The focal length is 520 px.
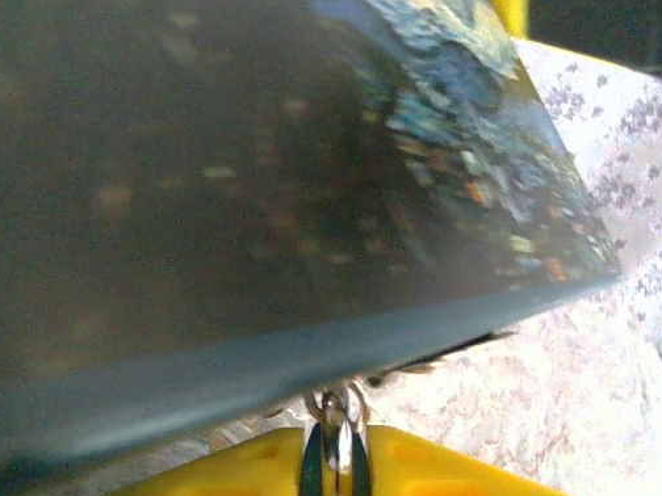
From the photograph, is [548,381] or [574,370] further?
[574,370]

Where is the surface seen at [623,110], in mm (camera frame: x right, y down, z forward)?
(322, -151, 569)

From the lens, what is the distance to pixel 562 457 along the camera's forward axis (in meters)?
0.240

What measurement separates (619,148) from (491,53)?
0.554 m

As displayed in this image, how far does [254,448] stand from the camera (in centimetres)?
8.0

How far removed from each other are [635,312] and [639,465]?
0.878ft

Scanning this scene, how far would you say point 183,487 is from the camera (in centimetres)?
6.9

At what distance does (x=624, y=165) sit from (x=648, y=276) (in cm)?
13.0

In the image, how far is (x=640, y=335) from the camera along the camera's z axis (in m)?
0.517

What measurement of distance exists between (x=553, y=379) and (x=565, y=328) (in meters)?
0.069

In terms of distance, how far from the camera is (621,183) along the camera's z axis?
584 millimetres

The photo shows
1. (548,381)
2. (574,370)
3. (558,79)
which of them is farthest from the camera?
(558,79)

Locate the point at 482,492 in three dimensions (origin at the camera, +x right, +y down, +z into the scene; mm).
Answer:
(20, 33, 68)

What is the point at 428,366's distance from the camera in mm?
185

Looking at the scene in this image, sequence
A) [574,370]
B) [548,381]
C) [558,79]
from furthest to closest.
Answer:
[558,79] > [574,370] > [548,381]

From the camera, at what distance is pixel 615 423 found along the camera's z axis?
32.7cm

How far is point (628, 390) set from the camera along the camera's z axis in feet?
1.266

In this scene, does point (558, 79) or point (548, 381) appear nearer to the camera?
point (548, 381)

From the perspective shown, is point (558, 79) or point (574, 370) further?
point (558, 79)

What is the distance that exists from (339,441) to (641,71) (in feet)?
0.408

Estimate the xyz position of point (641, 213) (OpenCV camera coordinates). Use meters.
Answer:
(0.351, -0.039, 0.581)

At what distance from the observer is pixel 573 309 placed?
0.368m

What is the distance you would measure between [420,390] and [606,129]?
526mm
